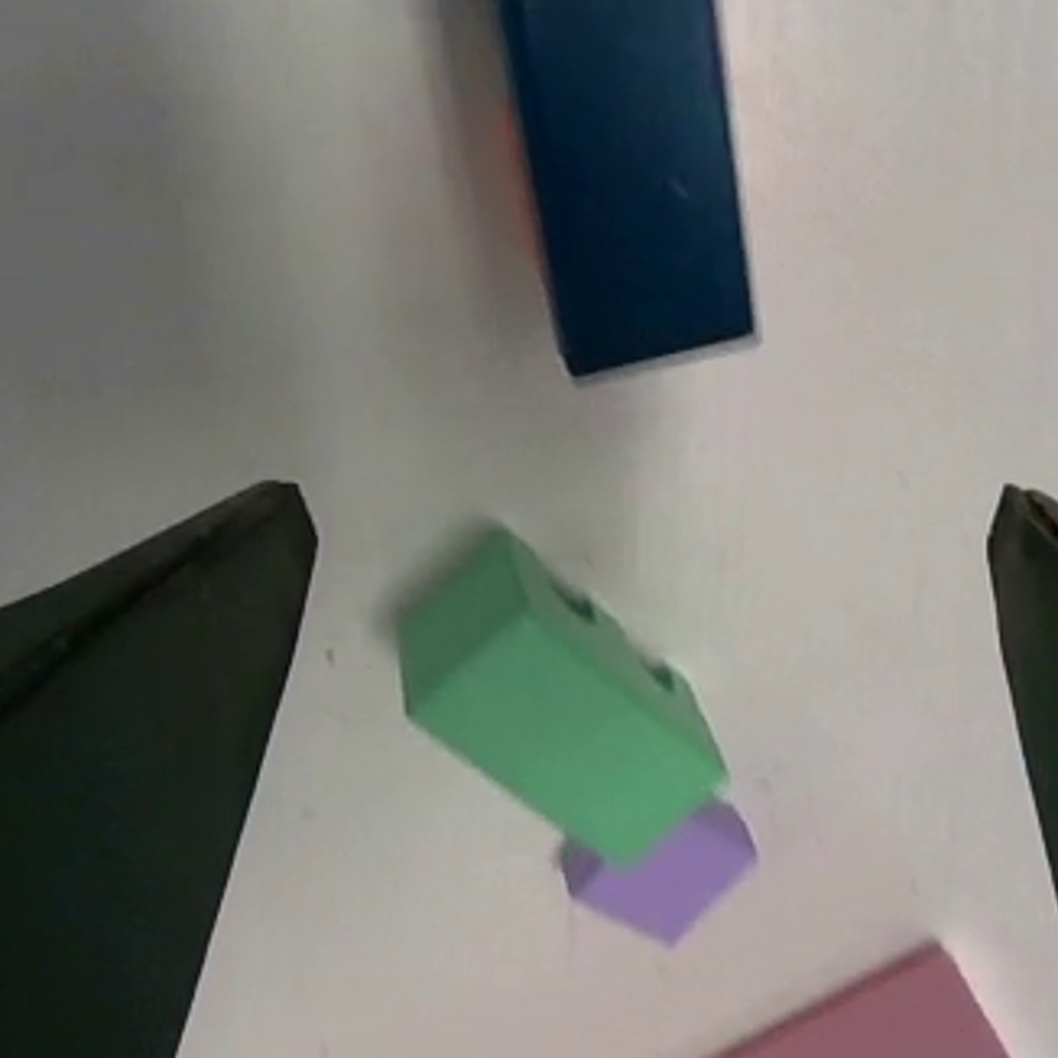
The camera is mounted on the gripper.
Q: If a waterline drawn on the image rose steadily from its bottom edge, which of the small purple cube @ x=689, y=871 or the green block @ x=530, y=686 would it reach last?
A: The green block
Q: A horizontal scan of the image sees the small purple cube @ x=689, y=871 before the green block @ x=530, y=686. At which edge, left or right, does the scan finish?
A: Left
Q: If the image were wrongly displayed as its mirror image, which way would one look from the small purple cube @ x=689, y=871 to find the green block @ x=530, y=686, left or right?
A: Right
